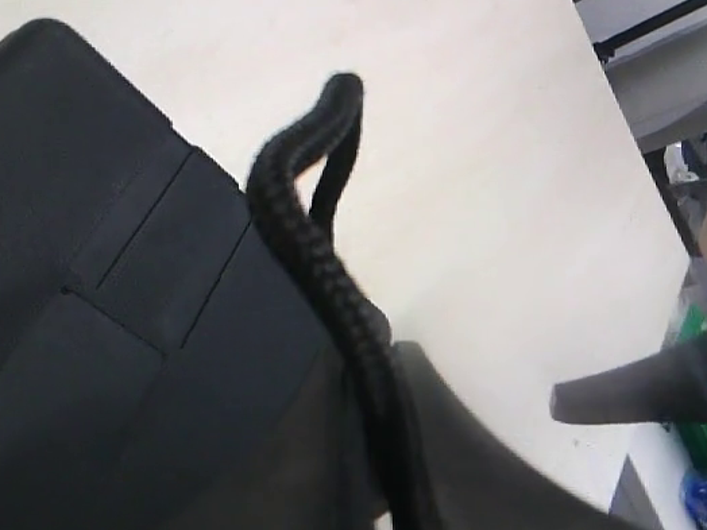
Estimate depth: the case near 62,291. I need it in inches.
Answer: 9.0 inches
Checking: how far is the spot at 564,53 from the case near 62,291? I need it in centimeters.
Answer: 67.2 centimeters
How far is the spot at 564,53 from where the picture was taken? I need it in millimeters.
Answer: 752 millimeters
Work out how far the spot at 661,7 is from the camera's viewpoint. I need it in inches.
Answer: 36.9 inches
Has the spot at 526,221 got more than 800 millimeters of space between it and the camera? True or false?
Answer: false
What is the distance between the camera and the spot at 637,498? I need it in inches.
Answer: 35.7 inches
